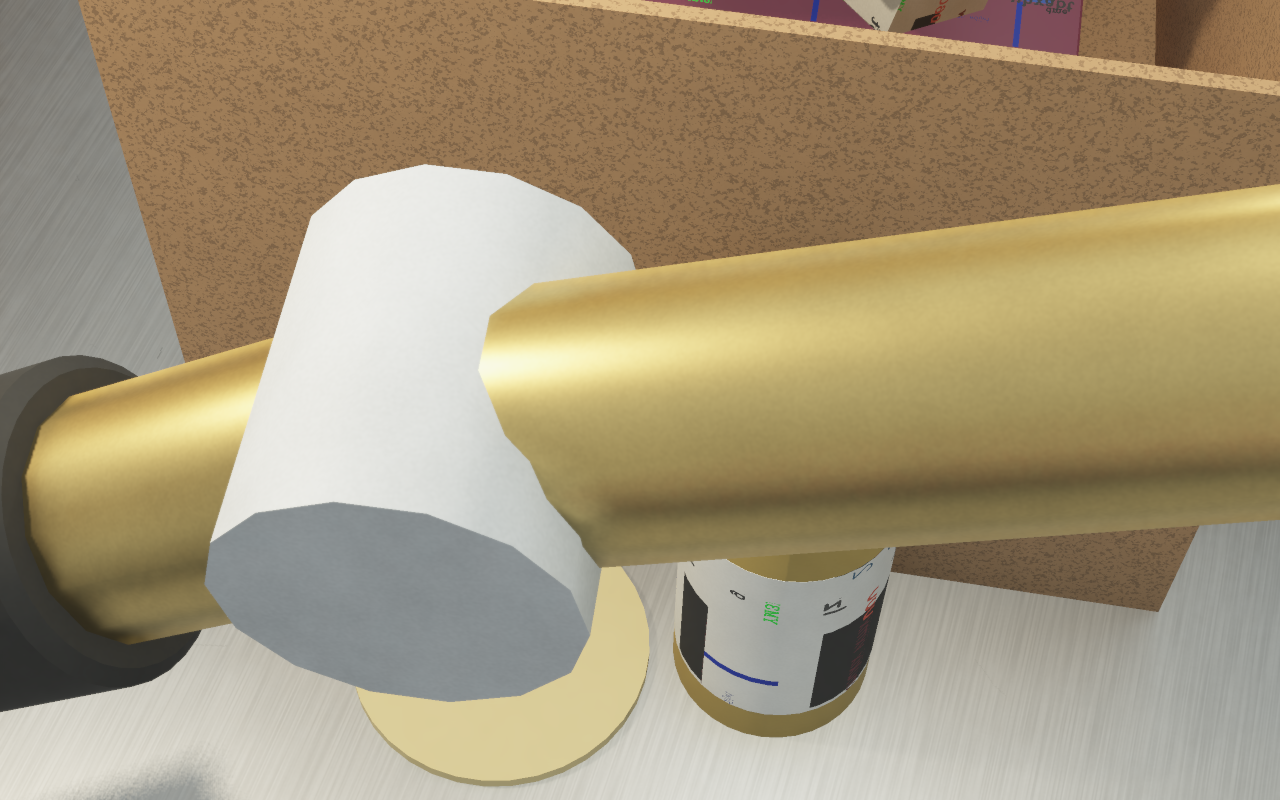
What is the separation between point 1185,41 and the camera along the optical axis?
2.199 feet

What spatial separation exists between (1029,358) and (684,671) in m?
0.327

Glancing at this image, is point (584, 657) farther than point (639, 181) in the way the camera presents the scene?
Yes

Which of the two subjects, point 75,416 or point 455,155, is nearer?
point 75,416

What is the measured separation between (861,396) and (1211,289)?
4.8 cm

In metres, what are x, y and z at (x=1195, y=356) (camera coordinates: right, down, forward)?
(0.072, -0.006, 0.249)

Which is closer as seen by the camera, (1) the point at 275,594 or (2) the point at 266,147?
(1) the point at 275,594

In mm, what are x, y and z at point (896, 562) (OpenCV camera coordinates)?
(79, 50, 598)

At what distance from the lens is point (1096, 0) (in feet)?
2.461

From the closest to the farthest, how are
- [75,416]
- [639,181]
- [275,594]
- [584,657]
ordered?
[275,594] → [75,416] → [639,181] → [584,657]

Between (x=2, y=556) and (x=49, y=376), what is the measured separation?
3.5 centimetres

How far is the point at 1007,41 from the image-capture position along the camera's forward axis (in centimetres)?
65.1

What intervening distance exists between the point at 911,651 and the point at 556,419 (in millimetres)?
326

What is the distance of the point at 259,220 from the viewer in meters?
0.513

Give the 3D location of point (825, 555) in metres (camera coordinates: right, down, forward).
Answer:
(0.047, 0.039, 0.486)

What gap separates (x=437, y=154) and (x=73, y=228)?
24.8 centimetres

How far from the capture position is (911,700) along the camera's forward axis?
22.73 inches

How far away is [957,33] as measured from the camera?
25.69 inches

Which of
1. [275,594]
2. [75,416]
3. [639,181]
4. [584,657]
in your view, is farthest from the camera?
[584,657]

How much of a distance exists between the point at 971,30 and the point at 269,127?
272 millimetres

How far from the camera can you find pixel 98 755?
22.16 inches

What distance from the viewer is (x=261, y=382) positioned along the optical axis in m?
0.306

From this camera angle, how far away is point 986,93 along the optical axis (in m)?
0.433
